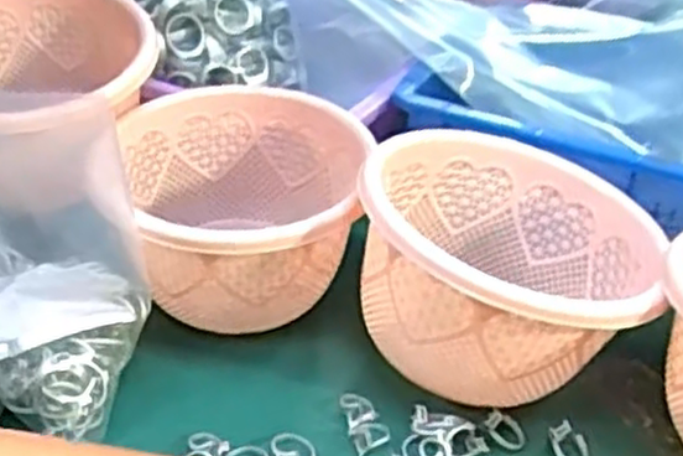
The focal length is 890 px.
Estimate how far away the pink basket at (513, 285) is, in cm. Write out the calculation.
Opposite edges: (361, 267), (663, 267)
Physical span ≈ 15.0 cm
Span in the image = 663 − 361 = 302 px
Distance = focal length × physical span / span in the image = 890 × 15.0 / 302 = 44.2 cm
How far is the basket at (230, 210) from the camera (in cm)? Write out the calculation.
Opposite edges: (119, 143), (374, 143)
Physical span ≈ 14.0 cm
Span in the image = 374 − 119 = 255 px
Distance = focal length × physical span / span in the image = 890 × 14.0 / 255 = 48.9 cm
